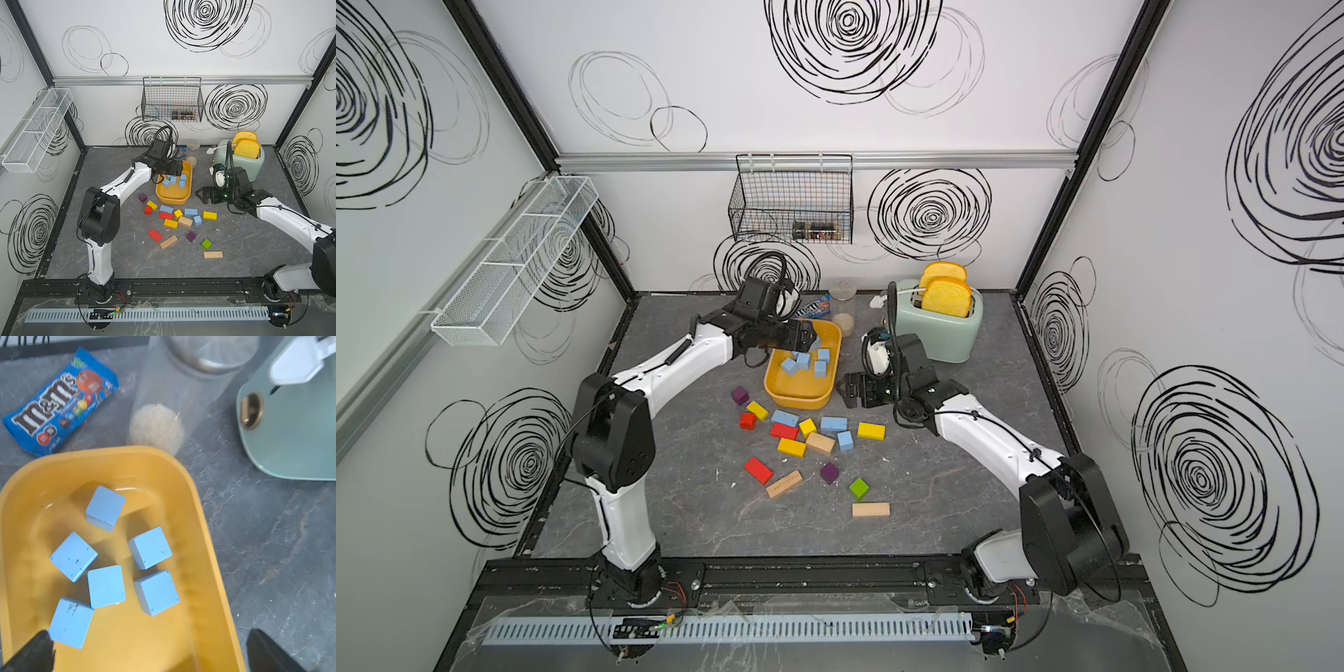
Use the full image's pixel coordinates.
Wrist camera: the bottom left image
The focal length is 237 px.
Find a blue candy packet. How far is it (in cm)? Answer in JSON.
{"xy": [62, 402], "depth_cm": 26.4}
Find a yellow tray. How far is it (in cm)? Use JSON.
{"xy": [124, 452], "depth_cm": 20.6}
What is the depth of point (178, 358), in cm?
14.2
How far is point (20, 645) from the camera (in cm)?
16.6
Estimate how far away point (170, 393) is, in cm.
17.1
